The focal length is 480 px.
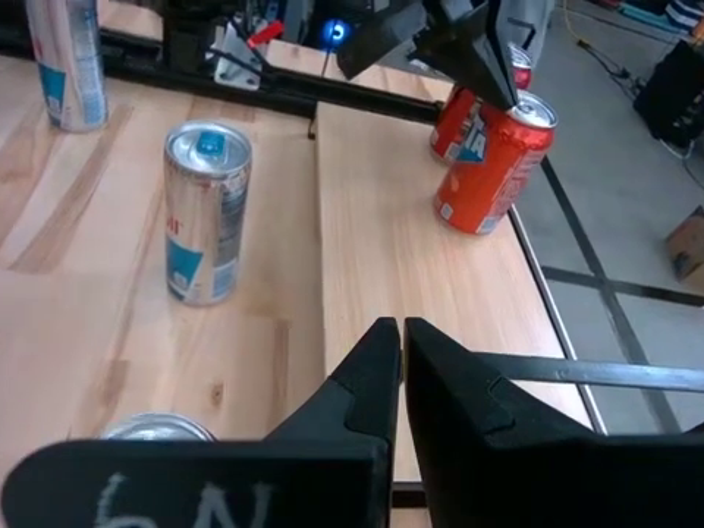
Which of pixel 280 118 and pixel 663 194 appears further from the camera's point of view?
pixel 663 194

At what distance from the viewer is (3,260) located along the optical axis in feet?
1.164

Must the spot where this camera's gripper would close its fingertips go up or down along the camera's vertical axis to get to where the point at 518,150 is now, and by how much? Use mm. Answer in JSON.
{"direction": "up", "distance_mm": 108}

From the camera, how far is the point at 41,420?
29.3cm

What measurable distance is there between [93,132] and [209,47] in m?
0.162

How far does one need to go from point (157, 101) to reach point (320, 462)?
0.569 metres

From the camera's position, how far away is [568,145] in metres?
2.616

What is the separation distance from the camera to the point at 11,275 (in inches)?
13.72

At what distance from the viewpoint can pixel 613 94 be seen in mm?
3323

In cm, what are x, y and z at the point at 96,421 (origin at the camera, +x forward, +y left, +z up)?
(30.0, 15.9, -9.8)

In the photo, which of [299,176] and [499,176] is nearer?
[499,176]

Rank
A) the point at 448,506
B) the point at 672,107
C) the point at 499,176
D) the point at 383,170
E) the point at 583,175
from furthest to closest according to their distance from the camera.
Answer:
the point at 672,107, the point at 583,175, the point at 383,170, the point at 499,176, the point at 448,506

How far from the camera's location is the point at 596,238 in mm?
2081

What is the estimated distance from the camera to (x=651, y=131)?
3052 mm

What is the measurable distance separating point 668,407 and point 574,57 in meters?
2.999

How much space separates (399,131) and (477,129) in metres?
0.158

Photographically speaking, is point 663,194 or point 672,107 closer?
point 663,194

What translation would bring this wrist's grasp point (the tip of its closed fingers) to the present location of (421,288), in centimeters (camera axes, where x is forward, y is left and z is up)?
(27.6, -4.3, -0.2)

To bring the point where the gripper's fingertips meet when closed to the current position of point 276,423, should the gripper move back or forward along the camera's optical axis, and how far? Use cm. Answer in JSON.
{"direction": "forward", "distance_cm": 22.0}

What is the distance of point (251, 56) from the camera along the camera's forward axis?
1.922ft

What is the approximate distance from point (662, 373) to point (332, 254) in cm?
24.4

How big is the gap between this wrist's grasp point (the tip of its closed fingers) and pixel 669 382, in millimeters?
156

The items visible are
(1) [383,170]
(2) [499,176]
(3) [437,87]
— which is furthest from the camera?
(3) [437,87]

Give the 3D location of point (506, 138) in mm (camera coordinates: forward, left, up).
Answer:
(371, -122, 99)

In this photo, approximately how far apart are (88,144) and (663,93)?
11.617ft

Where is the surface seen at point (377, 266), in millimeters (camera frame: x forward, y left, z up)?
(389, -21, -2)

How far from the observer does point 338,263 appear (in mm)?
379
